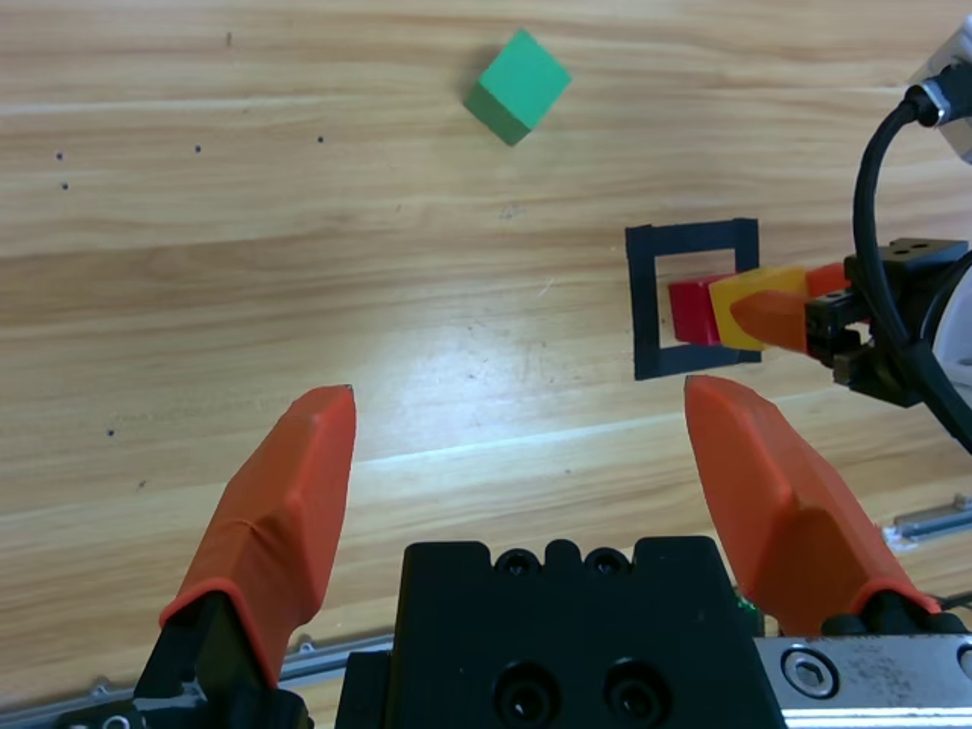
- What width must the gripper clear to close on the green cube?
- The green cube: about 5.3 centimetres.
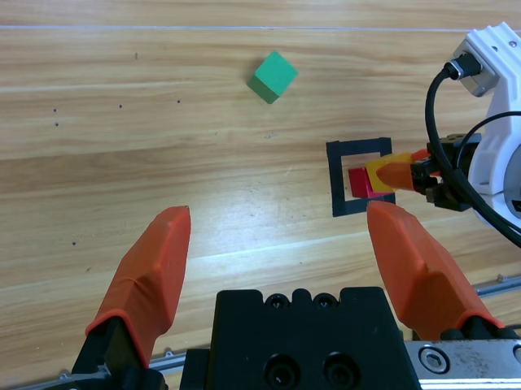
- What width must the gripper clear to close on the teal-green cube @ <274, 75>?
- The teal-green cube @ <274, 75>: about 5.4 centimetres.
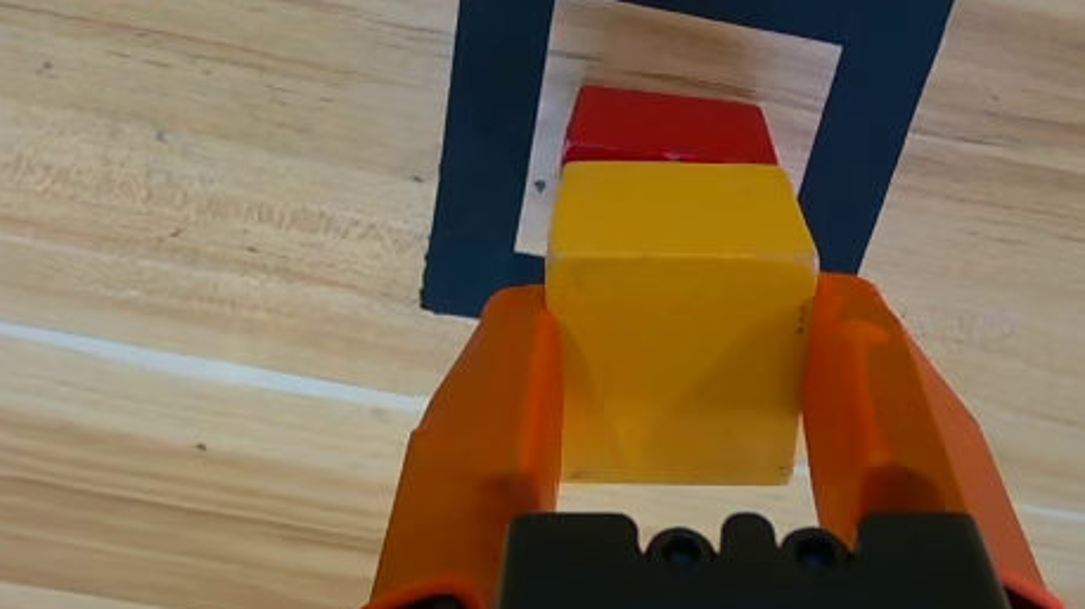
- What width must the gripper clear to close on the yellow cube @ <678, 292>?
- The yellow cube @ <678, 292>: about 3.6 centimetres.
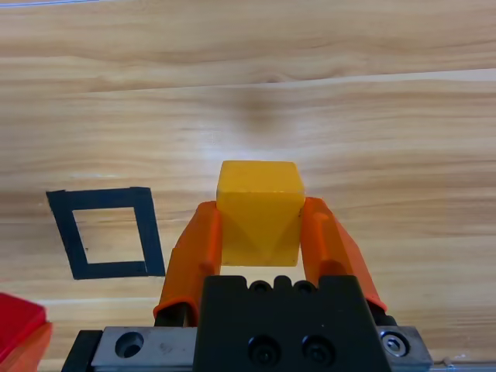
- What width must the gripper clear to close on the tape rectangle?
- The tape rectangle: about 10.2 centimetres.
